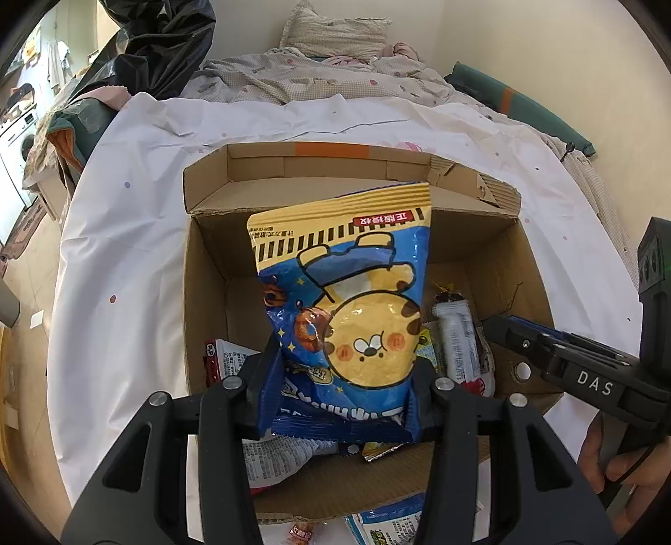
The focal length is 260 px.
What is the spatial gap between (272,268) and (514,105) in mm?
1331

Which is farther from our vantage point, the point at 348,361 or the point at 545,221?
the point at 545,221

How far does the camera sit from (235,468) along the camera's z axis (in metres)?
0.043

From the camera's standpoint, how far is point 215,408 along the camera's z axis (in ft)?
0.201

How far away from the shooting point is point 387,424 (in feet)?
0.279

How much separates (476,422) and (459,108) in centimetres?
92.6

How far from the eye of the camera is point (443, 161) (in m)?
0.317

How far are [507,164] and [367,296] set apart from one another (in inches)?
26.59

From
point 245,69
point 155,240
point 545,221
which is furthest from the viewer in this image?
point 245,69

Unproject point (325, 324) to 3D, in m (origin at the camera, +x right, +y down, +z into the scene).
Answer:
(-0.004, 0.019, 0.088)

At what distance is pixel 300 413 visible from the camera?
92mm

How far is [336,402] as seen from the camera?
85 mm

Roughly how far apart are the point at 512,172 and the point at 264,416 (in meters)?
0.713

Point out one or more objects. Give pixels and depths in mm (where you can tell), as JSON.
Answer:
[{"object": "white dotted sheet", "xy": [139, 209], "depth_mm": 272}, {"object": "black plastic bag", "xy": [164, 45]}, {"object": "open cardboard box", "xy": [209, 260], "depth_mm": 171}, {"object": "pillow", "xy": [335, 33]}]

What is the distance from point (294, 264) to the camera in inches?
3.49

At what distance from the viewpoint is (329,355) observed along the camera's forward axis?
3.41 inches

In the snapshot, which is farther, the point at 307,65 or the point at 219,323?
the point at 307,65

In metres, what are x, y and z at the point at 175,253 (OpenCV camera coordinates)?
(-0.195, -0.019, 0.268)
